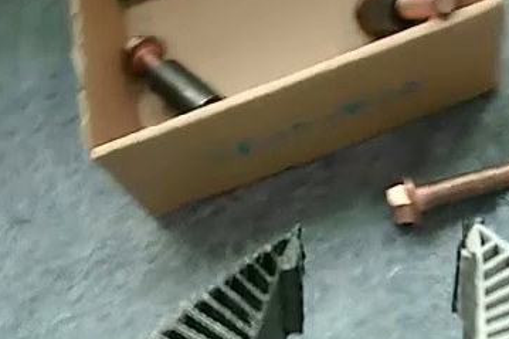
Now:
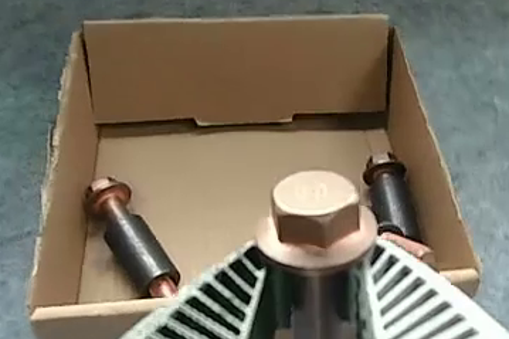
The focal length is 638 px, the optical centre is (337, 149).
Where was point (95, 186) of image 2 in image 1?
[127, 47]
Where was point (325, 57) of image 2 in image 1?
out of view
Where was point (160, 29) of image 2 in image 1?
out of view
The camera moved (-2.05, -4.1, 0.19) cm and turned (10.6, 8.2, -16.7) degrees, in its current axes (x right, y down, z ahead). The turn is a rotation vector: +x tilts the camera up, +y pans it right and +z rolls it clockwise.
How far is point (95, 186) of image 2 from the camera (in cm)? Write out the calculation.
Match in image 1: (127, 47)
Lens distortion: small
Corrected for the turn = (127, 47) rotated by (-10.6, -8.2, 16.7) degrees = (50, 91)
Shift in y = 91 - 186 = -95 px
Pixels from centre = 91 - 149 = -58 px
Depth = (focal length * move down - pixels from centre * move ahead) / shift = (638 * (-4.1) - (-58) * 0.19) / (-95) = (-2615.8 - (-11.02)) / (-95) = -2604.78 / (-95) = 27.4 cm
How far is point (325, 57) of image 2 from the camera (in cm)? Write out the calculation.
Match in image 1: out of view, so can't triangulate
Depth ≈ 31.9 cm
